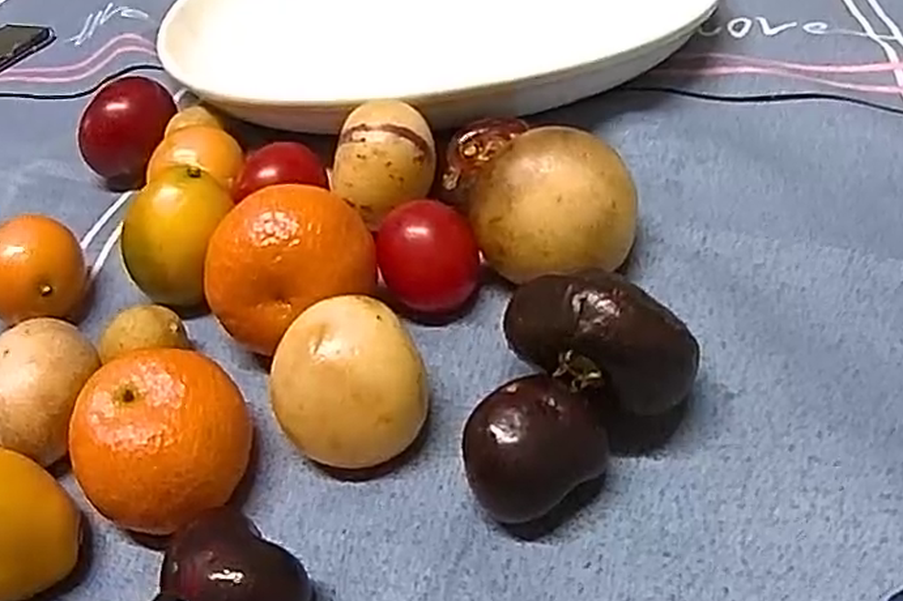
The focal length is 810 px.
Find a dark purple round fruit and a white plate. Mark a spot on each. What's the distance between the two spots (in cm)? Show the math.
Dark purple round fruit: pixel (529, 443), depth: about 16.0 cm
White plate: pixel (464, 7), depth: about 35.7 cm
Difference in the image plane: about 19.1 cm
Depth difference = 35.7 - 16.0 = 19.7 cm
Total distance = sqrt(difference in the image plane^2 + depth difference^2) = sqrt(19.1^2 + 19.7^2) = 27.4 cm
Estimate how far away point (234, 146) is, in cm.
25.1
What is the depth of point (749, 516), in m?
0.169
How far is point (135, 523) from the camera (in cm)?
15.9
